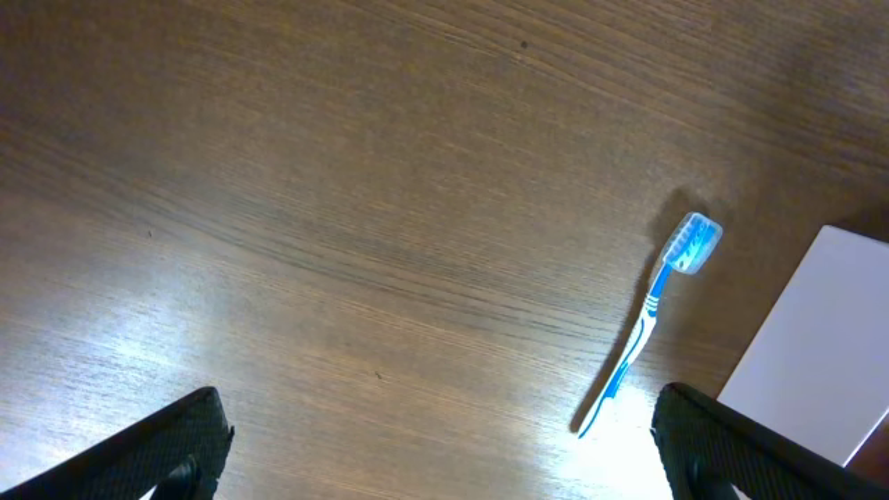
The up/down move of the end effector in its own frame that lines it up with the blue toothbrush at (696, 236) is 4.1 centimeters down.
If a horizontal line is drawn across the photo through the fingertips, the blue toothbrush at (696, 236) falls above it.
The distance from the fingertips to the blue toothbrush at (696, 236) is 24.2 centimeters.
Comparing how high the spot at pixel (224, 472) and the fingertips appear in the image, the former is lower.
